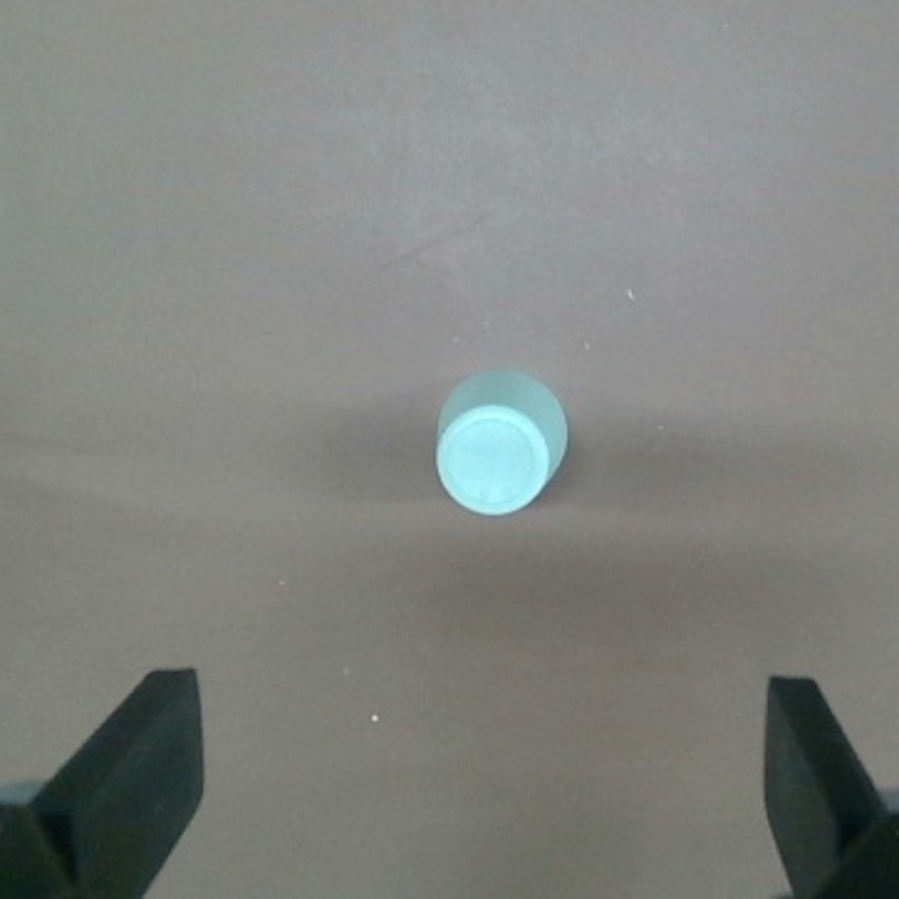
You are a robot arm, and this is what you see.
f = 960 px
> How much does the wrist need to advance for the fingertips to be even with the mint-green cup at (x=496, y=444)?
0.315 m along the approach axis.
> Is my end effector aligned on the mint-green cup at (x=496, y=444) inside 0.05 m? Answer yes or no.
Yes
